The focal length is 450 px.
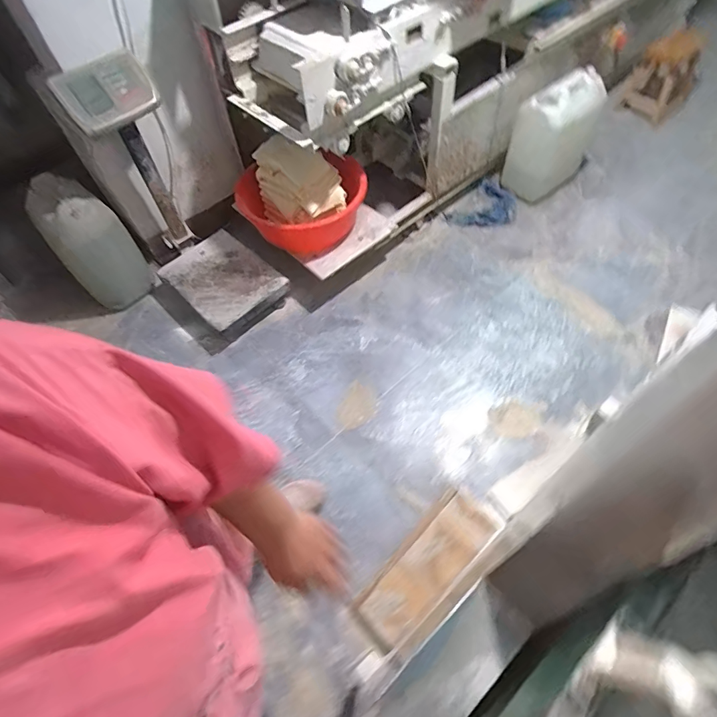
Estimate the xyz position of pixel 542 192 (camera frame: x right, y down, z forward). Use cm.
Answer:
(88.9, -79.8, 216.4)

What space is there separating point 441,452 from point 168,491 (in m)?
1.282

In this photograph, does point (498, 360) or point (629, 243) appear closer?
point (498, 360)

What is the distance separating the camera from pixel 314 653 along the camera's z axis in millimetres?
1189

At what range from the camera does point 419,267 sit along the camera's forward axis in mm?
1942

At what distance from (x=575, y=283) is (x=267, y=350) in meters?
1.284

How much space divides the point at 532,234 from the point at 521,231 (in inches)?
2.02

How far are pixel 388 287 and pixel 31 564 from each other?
5.806 ft

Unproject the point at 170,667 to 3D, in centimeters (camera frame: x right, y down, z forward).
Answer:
(-9.6, 15.8, 22.9)

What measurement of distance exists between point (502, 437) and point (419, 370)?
366mm

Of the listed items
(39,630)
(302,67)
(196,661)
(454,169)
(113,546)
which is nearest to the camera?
(39,630)

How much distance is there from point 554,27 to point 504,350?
1.531 m

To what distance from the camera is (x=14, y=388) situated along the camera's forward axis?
0.601ft

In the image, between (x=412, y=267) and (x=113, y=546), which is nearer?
(x=113, y=546)

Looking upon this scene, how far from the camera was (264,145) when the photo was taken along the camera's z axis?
1602mm

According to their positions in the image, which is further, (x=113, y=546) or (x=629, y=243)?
(x=629, y=243)

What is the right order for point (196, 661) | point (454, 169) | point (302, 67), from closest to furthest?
1. point (196, 661)
2. point (302, 67)
3. point (454, 169)

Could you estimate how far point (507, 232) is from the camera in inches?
81.01

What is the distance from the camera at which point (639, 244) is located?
1.941m

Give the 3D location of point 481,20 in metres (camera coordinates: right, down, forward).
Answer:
(0.427, -1.170, 1.552)

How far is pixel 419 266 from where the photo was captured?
1.945 meters

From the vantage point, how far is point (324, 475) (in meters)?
1.452

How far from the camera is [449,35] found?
1.493m
